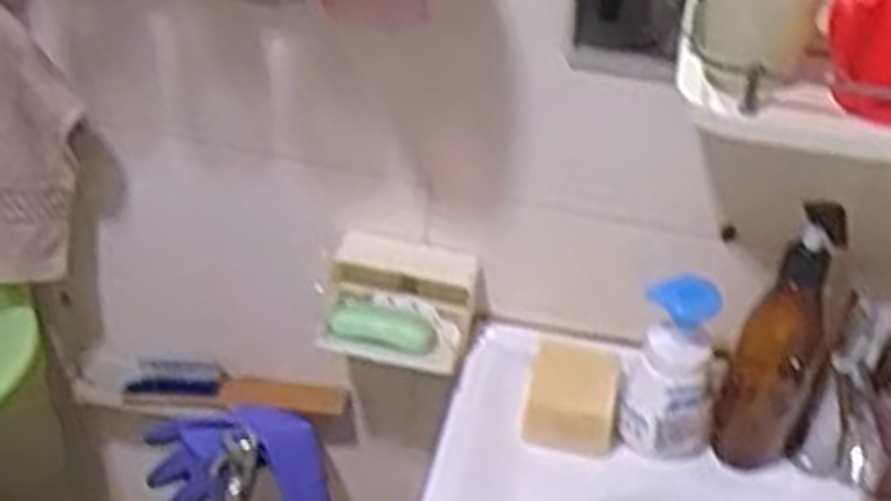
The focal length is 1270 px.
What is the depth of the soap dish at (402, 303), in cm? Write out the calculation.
Edges: (325, 280), (484, 313)
Actual span ~ 13.7 cm
Span in pixels = sqrt((484 - 325)**2 + (313 - 280)**2) = 162 px
Distance from the camera = focal length * actual span / span in pixels = 1270 * 13.7 / 162 = 107.4 cm
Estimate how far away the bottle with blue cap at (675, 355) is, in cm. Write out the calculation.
Edges: (678, 275), (660, 460)
Actual span ~ 14.7 cm
Span in pixels = sqrt((678 - 660)**2 + (460 - 275)**2) = 186 px
Distance from the camera = focal length * actual span / span in pixels = 1270 * 14.7 / 186 = 100.4 cm
